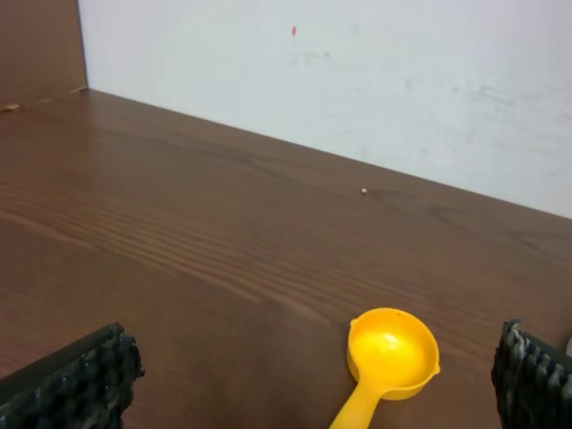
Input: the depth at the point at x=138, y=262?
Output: Somewhere near 34.9 cm.
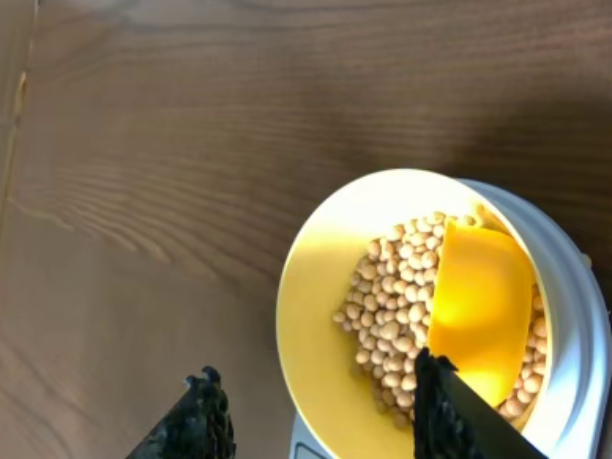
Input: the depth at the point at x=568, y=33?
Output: Somewhere near 23.9 cm.
